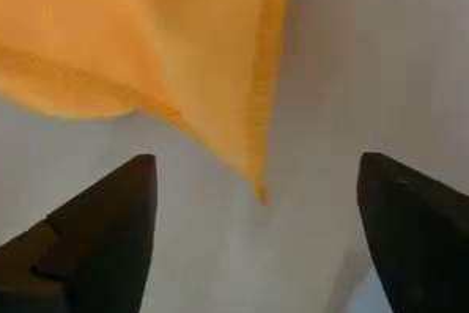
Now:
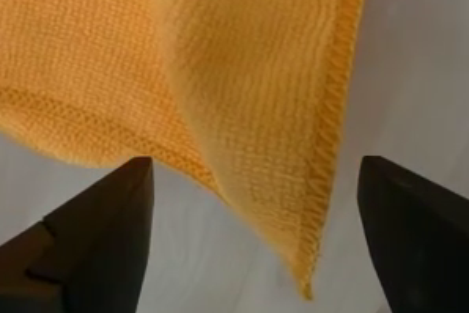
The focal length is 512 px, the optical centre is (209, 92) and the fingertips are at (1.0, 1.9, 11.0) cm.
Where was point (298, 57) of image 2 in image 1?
out of view
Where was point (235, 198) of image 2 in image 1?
[198, 116]
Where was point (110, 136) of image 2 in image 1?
[91, 86]
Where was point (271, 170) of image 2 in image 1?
[224, 91]
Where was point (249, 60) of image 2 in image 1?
[203, 0]
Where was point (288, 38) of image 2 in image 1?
out of view
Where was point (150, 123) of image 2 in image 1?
[125, 70]
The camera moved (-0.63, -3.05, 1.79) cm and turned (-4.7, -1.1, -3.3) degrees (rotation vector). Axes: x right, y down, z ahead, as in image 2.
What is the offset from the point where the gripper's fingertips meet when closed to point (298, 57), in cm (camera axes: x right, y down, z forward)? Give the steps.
In image 1: out of view, so can't triangulate
Depth ≈ 12.4 cm
Right of the camera = (x - centre x) · depth / focal length = (298 - 209) · 12.4 / 512 = 2.2 cm
Down from the camera = (y - centre y) · depth / focal length = (57 - 92) · 12.4 / 512 = -0.8 cm
From the fingertips = (right, down, depth) - fingertips = (2.2, -0.8, 12.4) - (1.0, 1.9, 11.0) = (1.2, -2.7, 1.4) cm
Is that point where the fingertips would close? no
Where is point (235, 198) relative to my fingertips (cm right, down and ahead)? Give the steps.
In image 1: (198, 116)
Lens distortion: small
Without the rotation = (198, 116) rotated by (4.7, 1.1, 3.3) degrees = (208, 74)
Shift in y = 74 - 198 = -124 px
Pixels from centre = 74 - 92 = -18 px
Depth = (focal length · move down - pixels from centre · move ahead) / shift = (512 · (-3.05) - (-18) · 1.79) / (-124) = (-1561.6 - (-32.22)) / (-124) = -1529.38 / (-124) = 12.3 cm
Right of the camera = (x - centre x) · depth / focal length = (235 - 209) · 12.3 / 512 = 0.6 cm
Down from the camera = (y - centre y) · depth / focal length = (198 - 92) · 12.3 / 512 = 2.5 cm
From the fingertips = (right, down, depth) - fingertips = (0.6, 2.5, 12.3) - (1.0, 1.9, 11.0) = (-0.4, 0.6, 1.3) cm
Is that point where the fingertips would close? maybe
